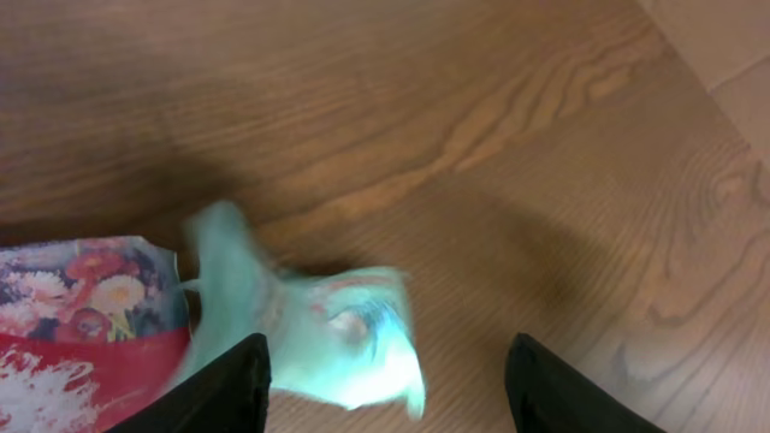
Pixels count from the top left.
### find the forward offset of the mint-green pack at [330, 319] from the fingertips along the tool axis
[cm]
The mint-green pack at [330, 319] is 8.9 centimetres ahead.

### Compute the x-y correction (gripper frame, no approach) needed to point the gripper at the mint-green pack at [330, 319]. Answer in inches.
It's 1.1 inches left and 2.6 inches down.

